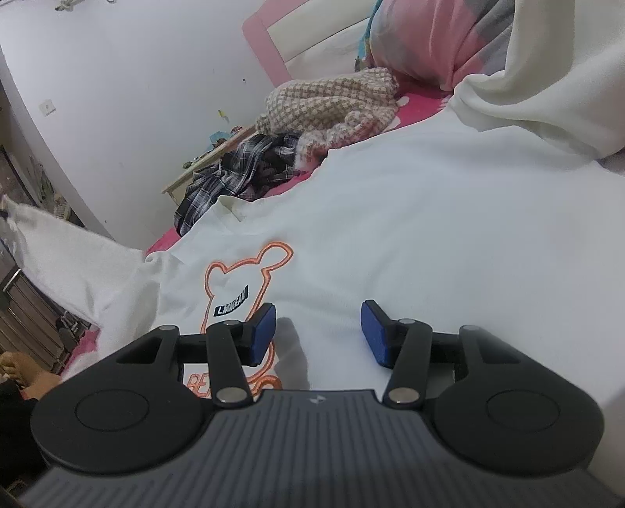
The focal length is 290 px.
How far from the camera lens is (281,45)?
0.975m

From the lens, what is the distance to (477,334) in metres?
0.083

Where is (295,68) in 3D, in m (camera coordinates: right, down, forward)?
(-0.095, -0.767, 1.011)

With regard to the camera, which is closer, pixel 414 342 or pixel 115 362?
pixel 115 362

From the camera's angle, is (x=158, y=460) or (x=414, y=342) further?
(x=414, y=342)

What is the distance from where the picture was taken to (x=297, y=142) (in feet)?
1.467

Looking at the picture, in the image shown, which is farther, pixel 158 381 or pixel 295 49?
pixel 295 49

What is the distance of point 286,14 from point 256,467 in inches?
52.83

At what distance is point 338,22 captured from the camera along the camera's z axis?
83.9 centimetres

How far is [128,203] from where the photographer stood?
4.532 feet

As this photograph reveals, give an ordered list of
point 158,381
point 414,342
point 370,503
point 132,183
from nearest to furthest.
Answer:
1. point 370,503
2. point 158,381
3. point 414,342
4. point 132,183

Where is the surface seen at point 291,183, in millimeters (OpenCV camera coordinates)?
(-41, -111, 429)

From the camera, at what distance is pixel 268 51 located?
3.336ft

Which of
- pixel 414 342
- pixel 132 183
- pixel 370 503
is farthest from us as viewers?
pixel 132 183

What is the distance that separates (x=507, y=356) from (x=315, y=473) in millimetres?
64

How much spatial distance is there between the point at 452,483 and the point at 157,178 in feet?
6.009

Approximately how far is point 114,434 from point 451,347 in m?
0.096

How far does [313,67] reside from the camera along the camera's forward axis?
979mm

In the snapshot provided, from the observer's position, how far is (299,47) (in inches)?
37.65

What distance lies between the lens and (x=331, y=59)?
0.933m

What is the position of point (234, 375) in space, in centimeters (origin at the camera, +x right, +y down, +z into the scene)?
(-2.1, 3.0, 6.7)

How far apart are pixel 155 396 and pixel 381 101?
498 mm

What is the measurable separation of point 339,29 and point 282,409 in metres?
1.197
